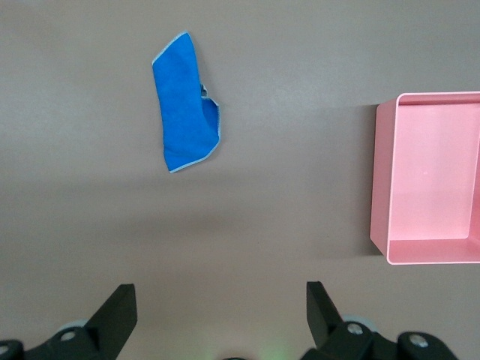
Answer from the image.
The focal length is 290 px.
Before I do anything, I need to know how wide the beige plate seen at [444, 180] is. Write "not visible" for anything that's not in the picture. not visible
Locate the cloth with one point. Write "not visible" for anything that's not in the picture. [184, 113]
